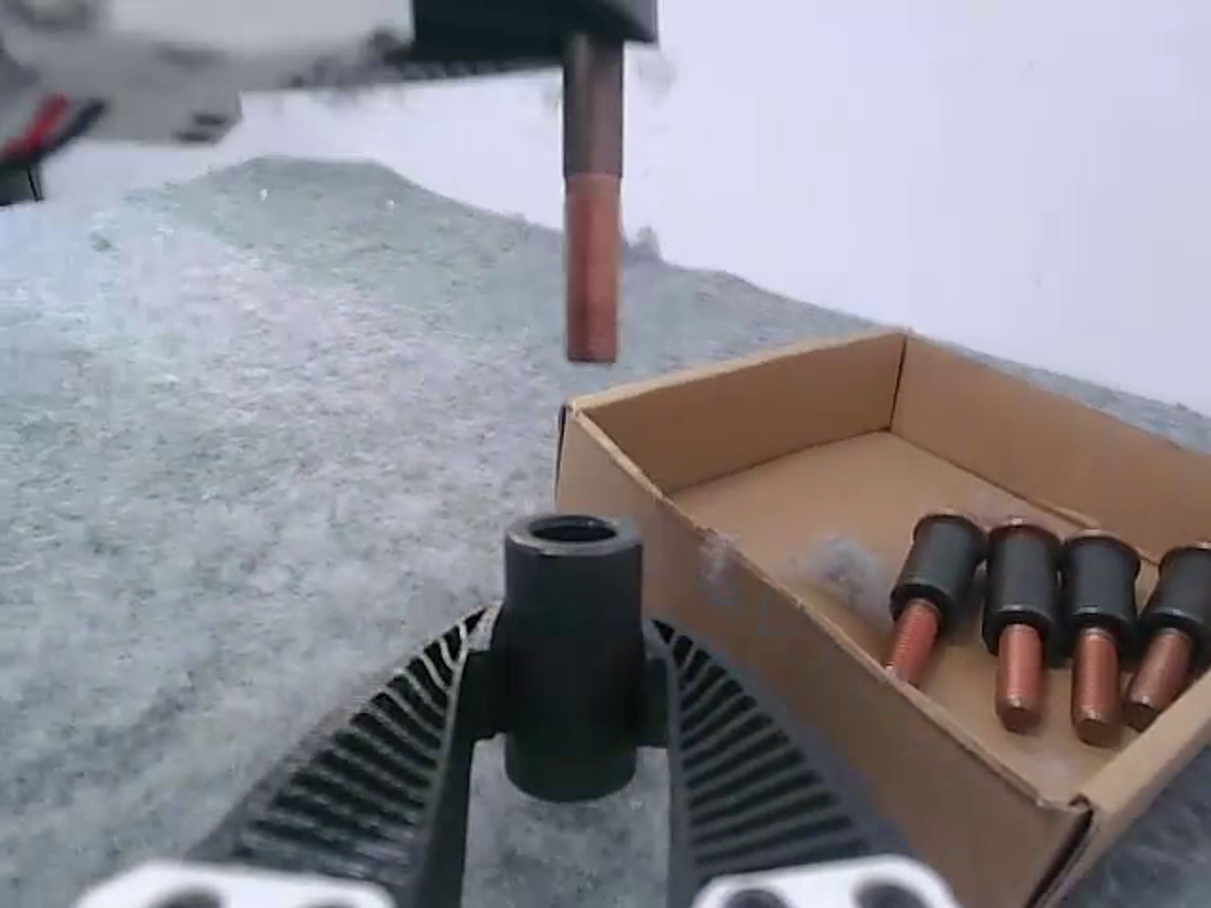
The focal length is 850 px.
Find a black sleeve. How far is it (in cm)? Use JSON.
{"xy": [568, 653], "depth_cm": 10.9}
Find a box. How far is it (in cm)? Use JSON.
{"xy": [833, 697], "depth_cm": 16.3}
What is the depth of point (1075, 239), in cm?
37.2
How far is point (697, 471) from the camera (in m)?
0.266
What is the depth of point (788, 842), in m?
0.079
